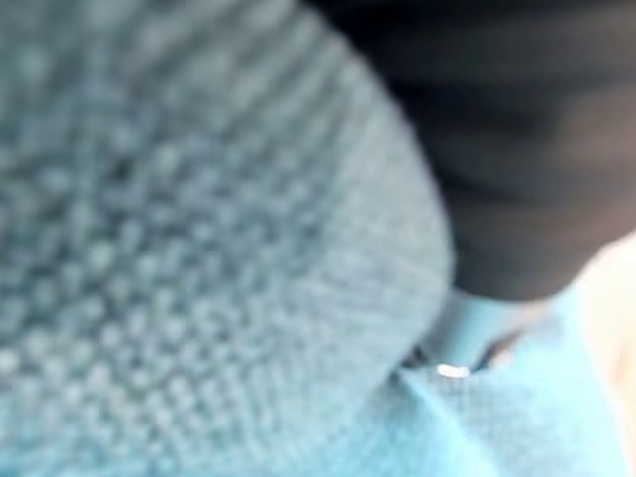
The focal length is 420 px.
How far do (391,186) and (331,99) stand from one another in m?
0.02

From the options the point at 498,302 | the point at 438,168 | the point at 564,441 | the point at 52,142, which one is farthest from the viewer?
the point at 564,441

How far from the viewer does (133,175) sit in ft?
0.15

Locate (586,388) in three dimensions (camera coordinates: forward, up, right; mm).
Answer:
(126, -43, 75)

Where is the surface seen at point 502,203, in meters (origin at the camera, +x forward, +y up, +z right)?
(0.069, 0.005, 0.028)

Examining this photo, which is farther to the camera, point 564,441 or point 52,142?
point 564,441

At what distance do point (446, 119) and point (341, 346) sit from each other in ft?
0.12

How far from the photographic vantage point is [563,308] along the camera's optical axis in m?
0.12

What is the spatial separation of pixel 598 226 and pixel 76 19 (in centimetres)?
7.8

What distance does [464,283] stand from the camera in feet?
0.28

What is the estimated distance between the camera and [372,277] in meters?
0.07

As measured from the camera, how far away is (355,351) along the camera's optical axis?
69 mm

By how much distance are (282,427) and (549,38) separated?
0.06 m

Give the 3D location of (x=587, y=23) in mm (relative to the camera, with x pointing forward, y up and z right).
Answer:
(52, 24, 30)

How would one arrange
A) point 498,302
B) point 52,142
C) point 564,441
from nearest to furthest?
point 52,142, point 498,302, point 564,441

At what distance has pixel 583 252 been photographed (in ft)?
0.26

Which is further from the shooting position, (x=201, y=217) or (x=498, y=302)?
(x=498, y=302)

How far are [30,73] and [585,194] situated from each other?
0.07 metres

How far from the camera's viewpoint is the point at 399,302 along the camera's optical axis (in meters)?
0.07

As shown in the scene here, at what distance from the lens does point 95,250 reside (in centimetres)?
4.6

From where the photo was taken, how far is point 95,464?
48 mm

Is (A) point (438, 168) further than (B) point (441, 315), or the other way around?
(B) point (441, 315)

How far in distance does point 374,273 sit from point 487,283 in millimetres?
31
